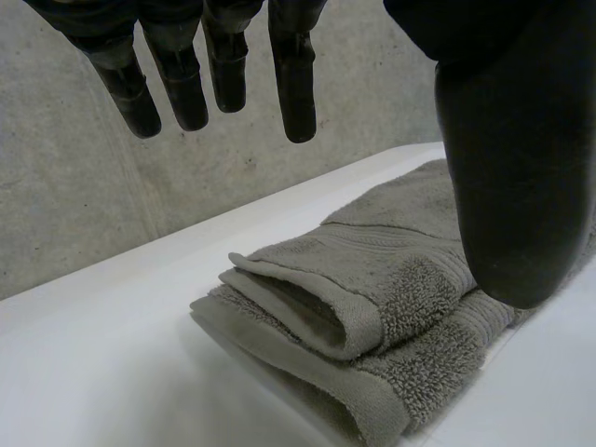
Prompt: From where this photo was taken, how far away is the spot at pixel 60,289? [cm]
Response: 48.0 centimeters

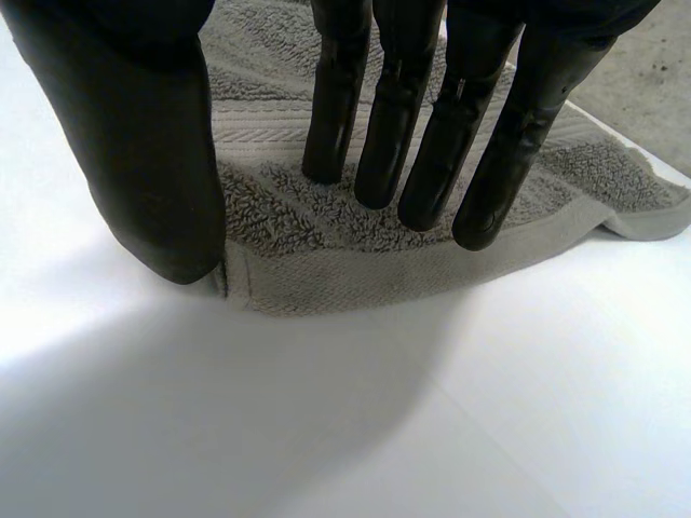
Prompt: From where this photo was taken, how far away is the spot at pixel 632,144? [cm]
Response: 51.0 centimeters

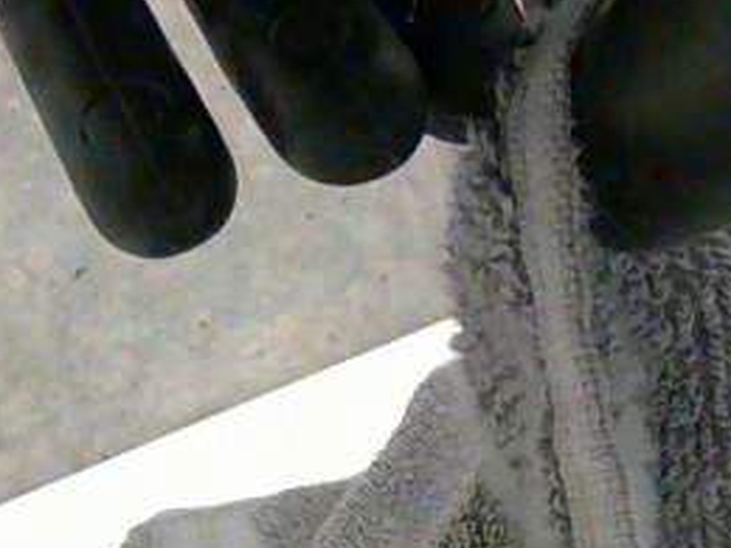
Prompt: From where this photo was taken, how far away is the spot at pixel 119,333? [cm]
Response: 61.2 centimeters

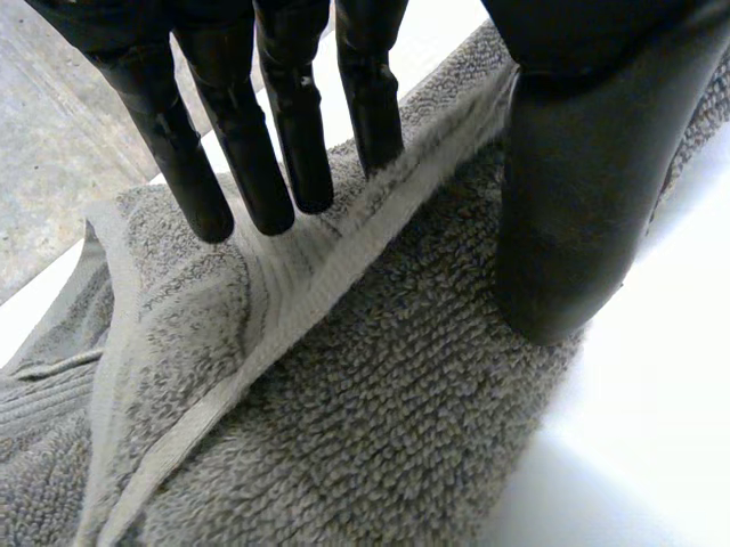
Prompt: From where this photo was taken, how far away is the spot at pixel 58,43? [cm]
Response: 49.9 centimeters

